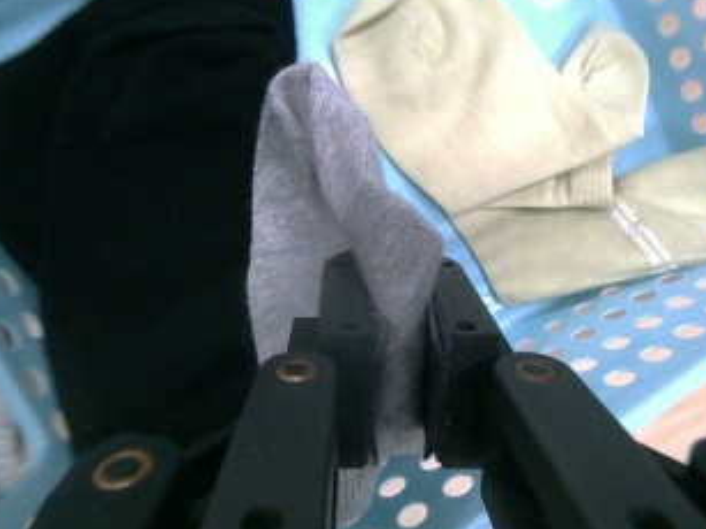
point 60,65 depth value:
0.15 metres
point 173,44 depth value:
0.16 metres
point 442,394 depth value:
0.08 metres
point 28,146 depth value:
0.15 metres
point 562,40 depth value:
0.22 metres
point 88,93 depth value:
0.16 metres
